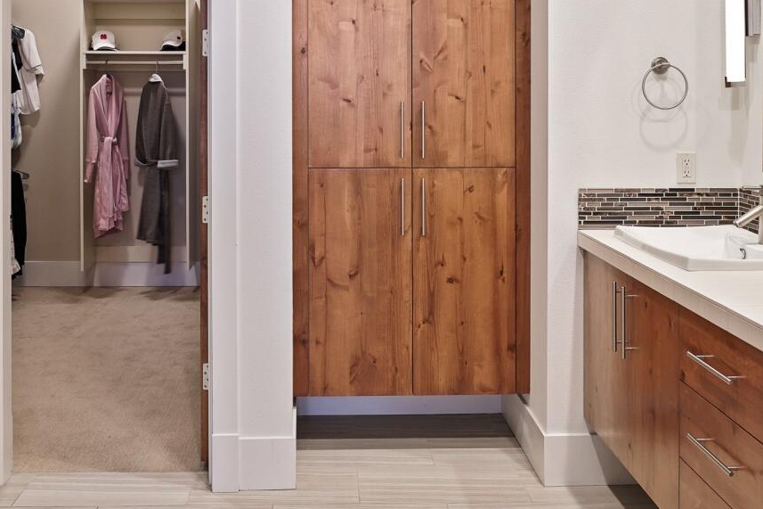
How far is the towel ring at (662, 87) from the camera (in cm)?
283.5
